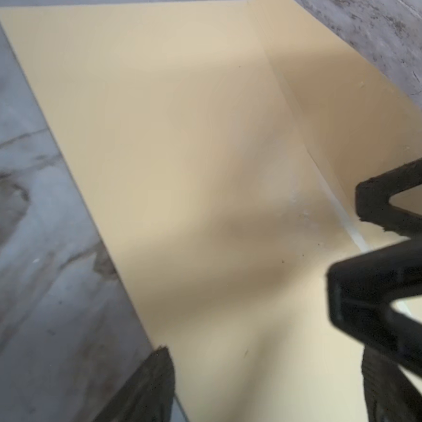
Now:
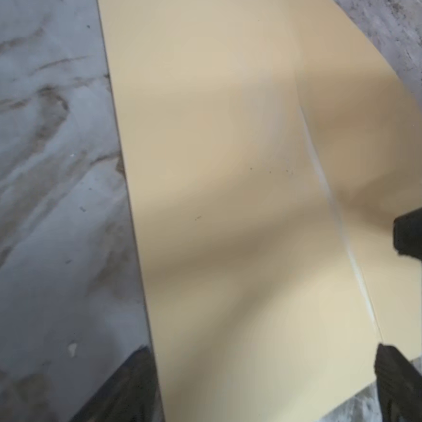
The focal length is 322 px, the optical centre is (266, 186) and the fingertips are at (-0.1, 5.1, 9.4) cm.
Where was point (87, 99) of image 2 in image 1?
[54, 183]
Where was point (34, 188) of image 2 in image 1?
out of view
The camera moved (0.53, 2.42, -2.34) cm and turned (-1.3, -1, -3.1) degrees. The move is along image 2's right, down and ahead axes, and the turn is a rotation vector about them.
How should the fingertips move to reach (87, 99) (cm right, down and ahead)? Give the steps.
Same point in image 1: (54, 183)
Lens distortion: small, but non-square pixels can throw off triangulation
Depth ~ 12.3 cm
Right of the camera ~ -6.9 cm
Down from the camera ~ -3.1 cm
Offset = (right, down, depth) - fingertips = (-6.9, -3.1, 12.3) - (-0.1, 5.1, 9.4) = (-6.8, -8.2, 2.9) cm
Between the fingers? no
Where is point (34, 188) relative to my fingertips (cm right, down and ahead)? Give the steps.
Same point in image 1: out of view, so can't triangulate
Depth ~ 10.6 cm
Right of the camera = (x - centre x) * depth / focal length = (34 - 266) * 10.6 / 322 = -7.6 cm
Down from the camera = (y - centre y) * depth / focal length = (188 - 186) * 10.6 / 322 = 0.1 cm
Offset = (right, down, depth) - fingertips = (-7.6, 0.1, 10.6) - (-0.1, 5.1, 9.4) = (-7.5, -5.0, 1.2) cm
Between the fingers? no
